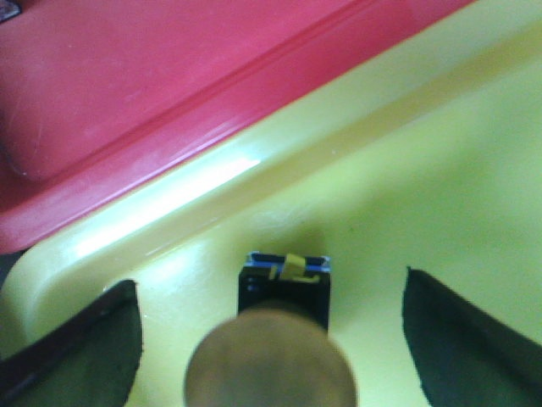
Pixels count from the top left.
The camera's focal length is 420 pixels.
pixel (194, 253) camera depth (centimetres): 17.0
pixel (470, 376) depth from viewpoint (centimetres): 8.3
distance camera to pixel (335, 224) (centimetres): 16.3
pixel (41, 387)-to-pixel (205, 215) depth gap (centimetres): 8.6
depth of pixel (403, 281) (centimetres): 16.1
